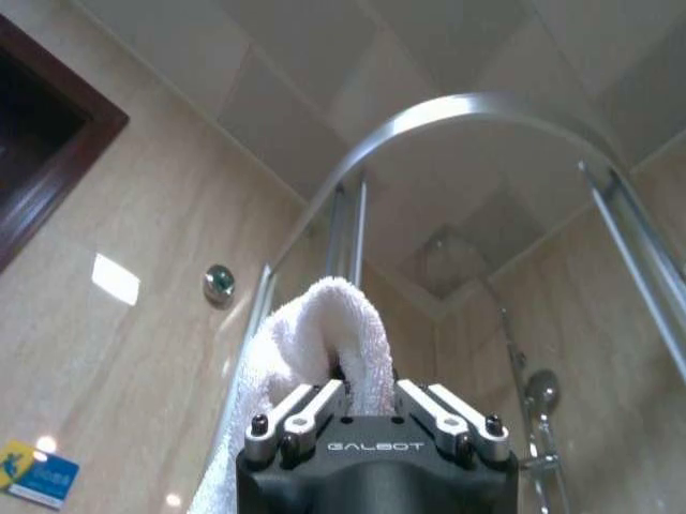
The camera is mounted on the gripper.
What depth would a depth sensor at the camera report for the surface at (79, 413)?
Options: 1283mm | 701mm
701mm
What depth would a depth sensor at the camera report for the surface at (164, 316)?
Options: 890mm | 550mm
890mm
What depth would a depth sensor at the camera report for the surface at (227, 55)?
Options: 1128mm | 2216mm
1128mm
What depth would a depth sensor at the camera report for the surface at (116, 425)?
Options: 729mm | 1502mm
729mm
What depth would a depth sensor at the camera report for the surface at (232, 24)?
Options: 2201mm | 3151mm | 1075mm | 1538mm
1075mm
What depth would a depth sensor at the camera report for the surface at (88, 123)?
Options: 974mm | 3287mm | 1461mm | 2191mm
974mm
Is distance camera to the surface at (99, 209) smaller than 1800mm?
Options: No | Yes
Yes
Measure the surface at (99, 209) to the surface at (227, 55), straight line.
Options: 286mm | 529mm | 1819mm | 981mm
529mm
